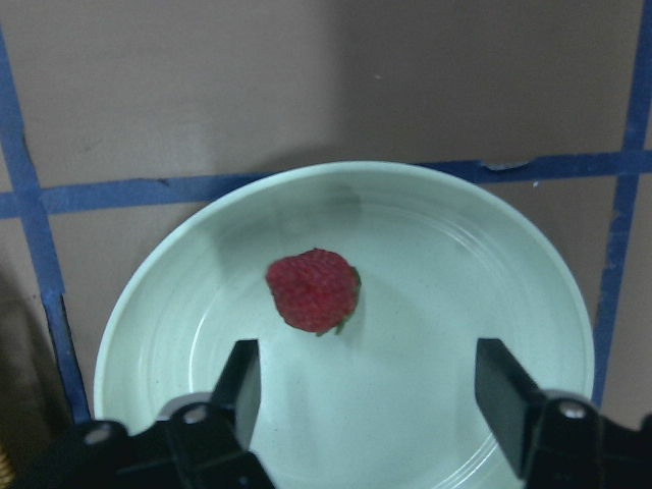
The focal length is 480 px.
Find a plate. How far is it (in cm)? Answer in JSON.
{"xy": [368, 406], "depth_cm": 21.3}
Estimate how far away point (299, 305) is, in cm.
17.0
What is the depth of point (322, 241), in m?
0.18
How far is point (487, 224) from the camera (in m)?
0.18
